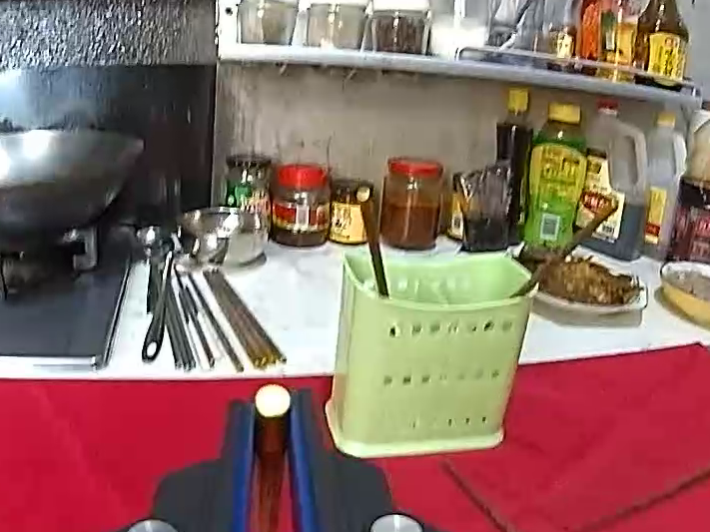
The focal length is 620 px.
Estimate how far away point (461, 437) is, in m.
0.46
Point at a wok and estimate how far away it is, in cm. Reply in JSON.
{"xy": [23, 189], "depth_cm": 56.2}
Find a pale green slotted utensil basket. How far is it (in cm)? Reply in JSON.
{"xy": [427, 360], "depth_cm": 42.3}
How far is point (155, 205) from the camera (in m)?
0.93
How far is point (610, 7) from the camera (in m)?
0.81
